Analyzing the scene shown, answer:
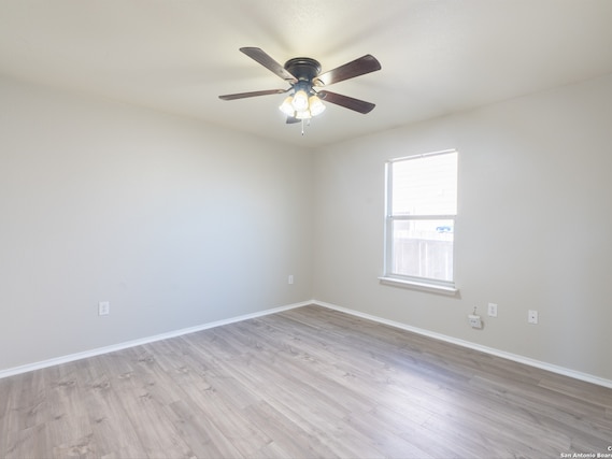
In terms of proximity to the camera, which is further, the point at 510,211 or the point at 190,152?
the point at 190,152

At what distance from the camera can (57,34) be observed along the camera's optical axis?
1925 mm

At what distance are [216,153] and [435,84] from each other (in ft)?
8.06

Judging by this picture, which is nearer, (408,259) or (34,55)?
(34,55)

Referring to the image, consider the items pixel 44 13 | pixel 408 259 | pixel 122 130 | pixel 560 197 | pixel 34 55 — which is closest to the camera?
pixel 44 13

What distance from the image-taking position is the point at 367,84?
252cm

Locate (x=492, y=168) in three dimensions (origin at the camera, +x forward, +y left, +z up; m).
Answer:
(2.93, -1.81, 0.60)

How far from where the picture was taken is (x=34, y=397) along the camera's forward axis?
7.17 ft

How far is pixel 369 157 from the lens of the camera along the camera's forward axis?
3.99 metres

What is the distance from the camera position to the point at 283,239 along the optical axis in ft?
14.5

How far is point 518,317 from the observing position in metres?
2.78

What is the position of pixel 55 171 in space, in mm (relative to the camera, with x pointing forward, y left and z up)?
(2671, 2184, 507)

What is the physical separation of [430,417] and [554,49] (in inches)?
102

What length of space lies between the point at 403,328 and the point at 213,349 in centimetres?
216

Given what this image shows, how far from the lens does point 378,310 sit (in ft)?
12.8

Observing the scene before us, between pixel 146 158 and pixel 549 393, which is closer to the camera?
pixel 549 393

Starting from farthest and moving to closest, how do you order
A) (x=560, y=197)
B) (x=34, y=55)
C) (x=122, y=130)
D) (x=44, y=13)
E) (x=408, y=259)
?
(x=408, y=259) > (x=122, y=130) > (x=560, y=197) > (x=34, y=55) > (x=44, y=13)

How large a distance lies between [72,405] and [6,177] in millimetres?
1857

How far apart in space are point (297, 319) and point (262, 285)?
0.67 m

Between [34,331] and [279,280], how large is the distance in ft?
8.57

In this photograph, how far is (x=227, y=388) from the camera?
2.32m

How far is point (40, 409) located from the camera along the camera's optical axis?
2052mm

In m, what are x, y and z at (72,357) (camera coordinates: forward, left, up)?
(2.75, 2.10, -1.15)
